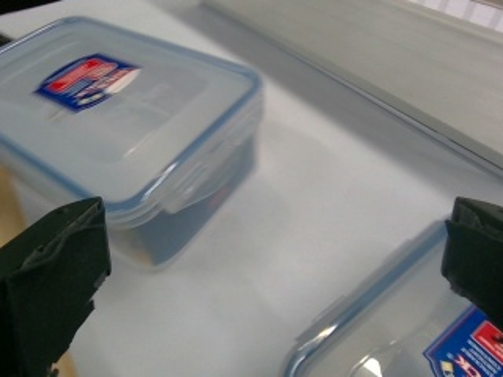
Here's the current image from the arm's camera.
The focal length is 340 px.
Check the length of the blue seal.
0.182 metres
